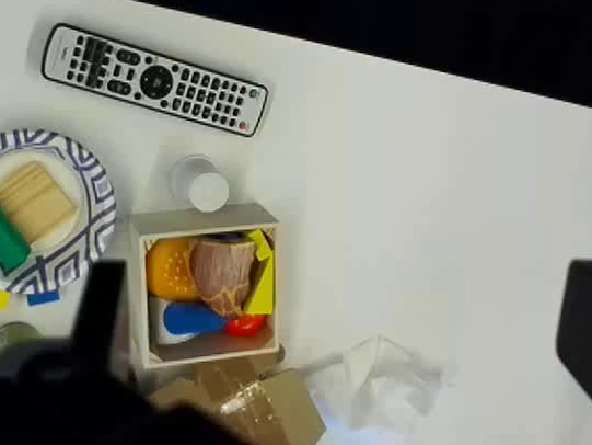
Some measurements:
the point at column 128, row 357 distance from lens:
76.9cm
patterned plate in frame:
yes
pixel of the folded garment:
no folded garment visible
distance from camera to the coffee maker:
no coffee maker in this image
